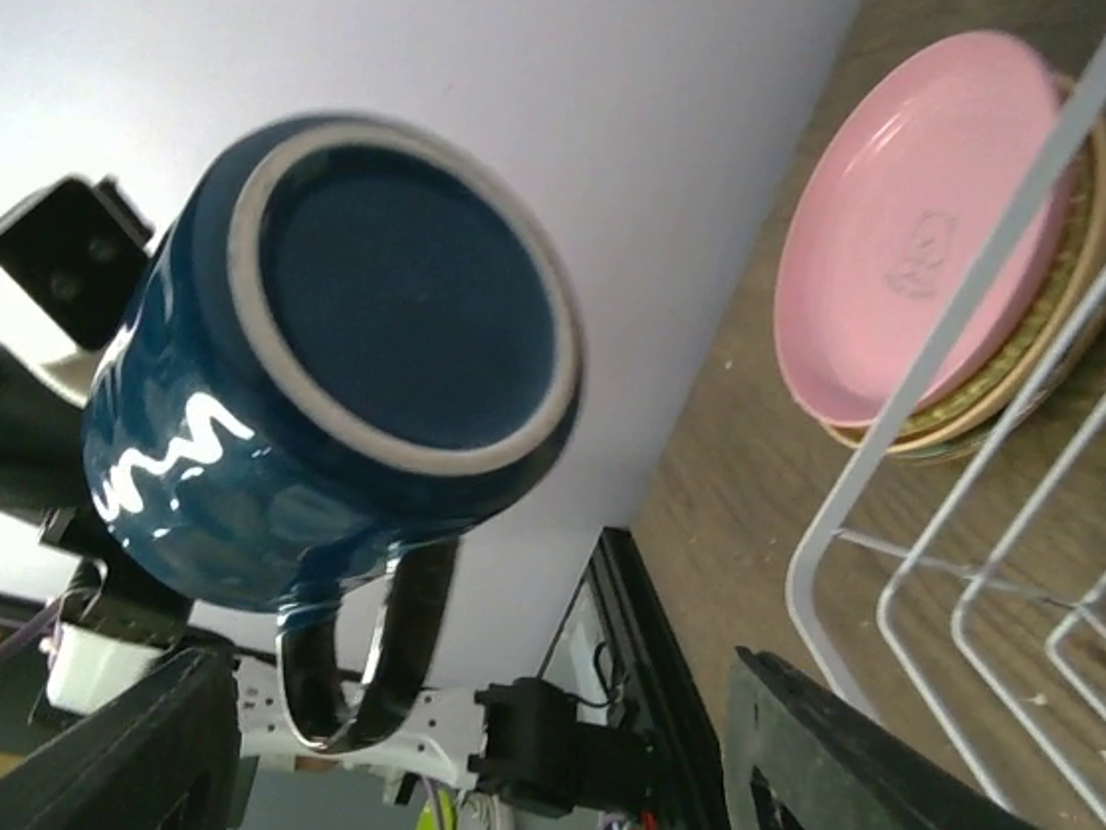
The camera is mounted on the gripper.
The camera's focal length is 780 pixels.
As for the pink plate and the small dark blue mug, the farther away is the pink plate.
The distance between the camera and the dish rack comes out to 11.8 in.
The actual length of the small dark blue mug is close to 4.2 in.
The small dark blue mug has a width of 3.0 in.
